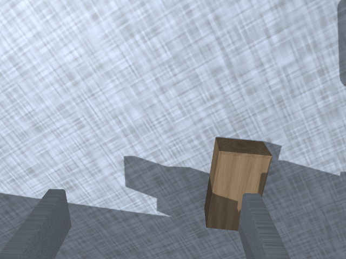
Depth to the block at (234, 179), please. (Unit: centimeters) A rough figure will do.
14 centimeters

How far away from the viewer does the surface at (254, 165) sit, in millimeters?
137 millimeters

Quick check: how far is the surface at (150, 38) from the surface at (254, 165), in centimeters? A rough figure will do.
9 centimeters

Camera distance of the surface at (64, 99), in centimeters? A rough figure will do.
15 centimeters

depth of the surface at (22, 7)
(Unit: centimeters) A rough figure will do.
13 centimeters

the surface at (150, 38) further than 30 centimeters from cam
no

